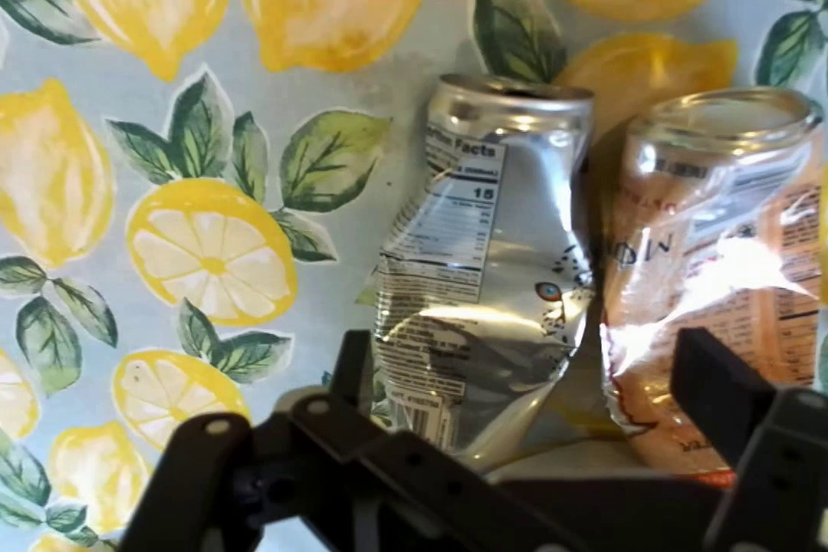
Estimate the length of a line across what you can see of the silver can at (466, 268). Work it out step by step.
Physical span ≈ 8.2 cm
Edge pixels: (379, 255), (592, 287)
Span in pixels = sqrt((592 - 379)^2 + (287 - 255)^2) = 215 px
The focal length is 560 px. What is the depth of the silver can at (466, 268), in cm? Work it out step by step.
Depth = focal length * physical span / span in pixels = 560 * 8.2 / 215 = 21.4 cm
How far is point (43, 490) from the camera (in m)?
0.350
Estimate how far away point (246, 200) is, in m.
0.252
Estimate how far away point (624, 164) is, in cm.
19.4
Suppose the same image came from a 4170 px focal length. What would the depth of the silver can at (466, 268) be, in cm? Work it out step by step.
Depth = focal length * physical span / span in pixels = 4170 * 8.2 / 215 = 159.0 cm
